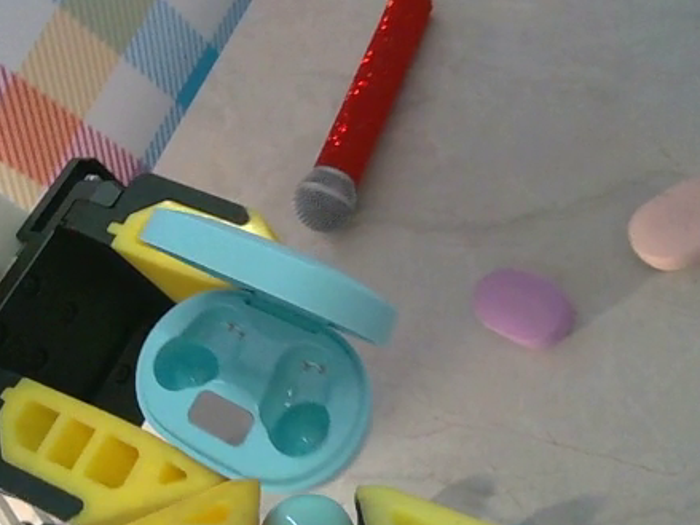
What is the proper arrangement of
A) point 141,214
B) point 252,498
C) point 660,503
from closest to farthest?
1. point 252,498
2. point 141,214
3. point 660,503

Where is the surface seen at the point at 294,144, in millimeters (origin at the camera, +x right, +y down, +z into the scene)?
(-54, -113, 602)

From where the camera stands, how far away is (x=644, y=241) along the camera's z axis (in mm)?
368

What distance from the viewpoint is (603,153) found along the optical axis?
43.1 cm

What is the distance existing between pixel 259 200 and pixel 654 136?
333 mm

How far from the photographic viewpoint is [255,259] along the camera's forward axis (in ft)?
0.379

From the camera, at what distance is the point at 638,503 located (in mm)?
336

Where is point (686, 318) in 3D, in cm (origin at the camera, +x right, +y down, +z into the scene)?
(18.7, 3.1, 36.3)

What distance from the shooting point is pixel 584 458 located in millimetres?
358

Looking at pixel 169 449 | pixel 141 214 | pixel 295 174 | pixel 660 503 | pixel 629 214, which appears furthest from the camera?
pixel 295 174

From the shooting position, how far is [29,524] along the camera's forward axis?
552 mm

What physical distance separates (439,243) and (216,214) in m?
0.316

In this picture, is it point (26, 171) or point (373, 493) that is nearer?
point (373, 493)

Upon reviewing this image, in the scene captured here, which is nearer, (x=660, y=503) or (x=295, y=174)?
(x=660, y=503)

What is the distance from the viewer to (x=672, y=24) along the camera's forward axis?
17.51 inches

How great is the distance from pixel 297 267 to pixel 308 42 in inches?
23.25

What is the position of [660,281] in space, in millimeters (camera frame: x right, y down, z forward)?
(181, 11, 378)

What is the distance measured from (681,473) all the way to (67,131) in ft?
2.165

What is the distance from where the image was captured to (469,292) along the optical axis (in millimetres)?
440

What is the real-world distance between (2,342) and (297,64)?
544 mm

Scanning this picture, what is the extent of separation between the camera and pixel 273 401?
0.139m

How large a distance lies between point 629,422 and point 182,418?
29.4 centimetres

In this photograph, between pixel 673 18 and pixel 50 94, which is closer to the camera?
pixel 673 18
